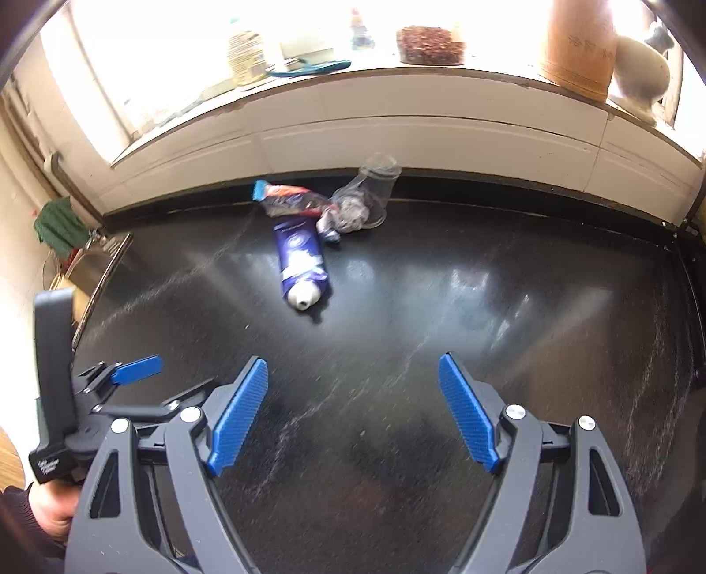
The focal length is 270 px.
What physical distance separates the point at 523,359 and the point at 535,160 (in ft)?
0.750

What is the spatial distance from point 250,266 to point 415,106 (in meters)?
0.277

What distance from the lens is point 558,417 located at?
17.0 cm

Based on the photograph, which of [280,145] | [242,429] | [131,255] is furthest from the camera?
[131,255]

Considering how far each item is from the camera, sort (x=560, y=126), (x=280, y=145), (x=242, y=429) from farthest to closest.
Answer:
(x=280, y=145) > (x=560, y=126) > (x=242, y=429)

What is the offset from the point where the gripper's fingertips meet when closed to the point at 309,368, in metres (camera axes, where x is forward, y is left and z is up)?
(0.116, 0.044, -0.038)

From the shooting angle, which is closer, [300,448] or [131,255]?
[300,448]

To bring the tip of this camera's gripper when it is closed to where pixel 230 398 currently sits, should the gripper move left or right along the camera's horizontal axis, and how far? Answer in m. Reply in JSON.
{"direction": "left", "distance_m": 0.047}

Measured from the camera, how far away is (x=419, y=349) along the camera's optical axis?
0.235m

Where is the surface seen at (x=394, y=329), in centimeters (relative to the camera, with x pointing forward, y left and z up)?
(25.1, -3.7, -3.7)

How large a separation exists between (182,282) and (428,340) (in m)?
0.348

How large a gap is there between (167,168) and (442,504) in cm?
62.9

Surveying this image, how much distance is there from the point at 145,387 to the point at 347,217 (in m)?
0.349

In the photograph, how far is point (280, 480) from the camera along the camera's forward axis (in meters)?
0.192

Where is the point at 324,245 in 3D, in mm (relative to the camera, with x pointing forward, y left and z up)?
(322, 37, 53)

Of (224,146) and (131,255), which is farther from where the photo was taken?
(131,255)

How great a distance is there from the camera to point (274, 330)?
0.901ft

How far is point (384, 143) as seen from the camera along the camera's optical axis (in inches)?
11.50

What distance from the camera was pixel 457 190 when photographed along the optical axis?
11.92 inches

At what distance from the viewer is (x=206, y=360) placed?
0.270 m

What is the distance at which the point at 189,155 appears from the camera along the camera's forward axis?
1.161 feet

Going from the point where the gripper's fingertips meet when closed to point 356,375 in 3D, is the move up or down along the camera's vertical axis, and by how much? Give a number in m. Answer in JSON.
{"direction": "down", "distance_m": 0.040}

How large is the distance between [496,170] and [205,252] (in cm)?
42.3

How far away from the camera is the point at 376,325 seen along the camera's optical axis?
0.840 ft

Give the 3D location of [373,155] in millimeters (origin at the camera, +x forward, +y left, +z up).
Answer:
(311, -23, 169)

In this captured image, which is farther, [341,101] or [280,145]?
[280,145]

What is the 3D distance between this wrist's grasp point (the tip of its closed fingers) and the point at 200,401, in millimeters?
109
